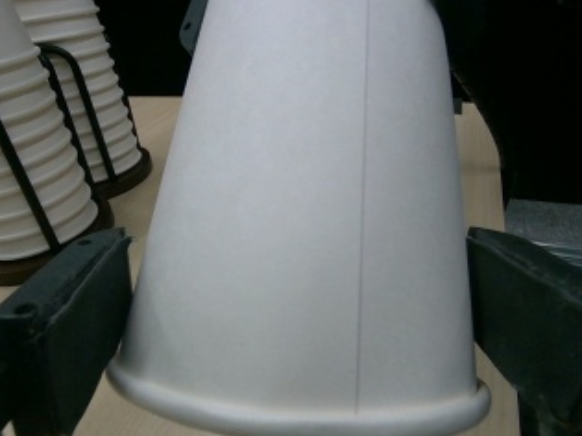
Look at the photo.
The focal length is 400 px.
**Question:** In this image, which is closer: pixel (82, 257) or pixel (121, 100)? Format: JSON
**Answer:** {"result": "pixel (82, 257)"}

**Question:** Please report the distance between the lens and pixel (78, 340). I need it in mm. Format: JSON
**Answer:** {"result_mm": 64}

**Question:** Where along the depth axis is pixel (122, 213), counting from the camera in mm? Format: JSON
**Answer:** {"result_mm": 323}

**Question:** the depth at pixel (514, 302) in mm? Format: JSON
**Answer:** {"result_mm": 73}

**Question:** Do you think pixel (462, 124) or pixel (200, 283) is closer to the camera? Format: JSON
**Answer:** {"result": "pixel (200, 283)"}

